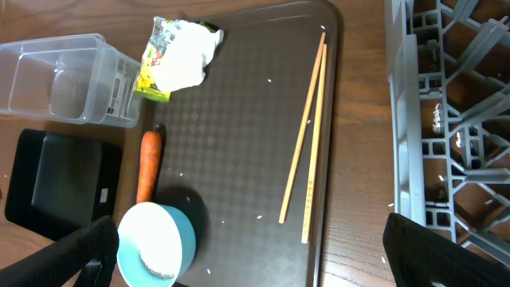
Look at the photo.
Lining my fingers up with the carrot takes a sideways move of 15.5 centimetres to the left.
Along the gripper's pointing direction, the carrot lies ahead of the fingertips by 28.4 centimetres.
